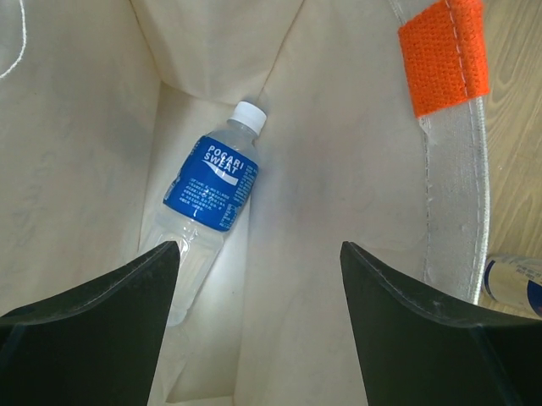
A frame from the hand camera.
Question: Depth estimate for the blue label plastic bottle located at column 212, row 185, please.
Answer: About 275 millimeters.

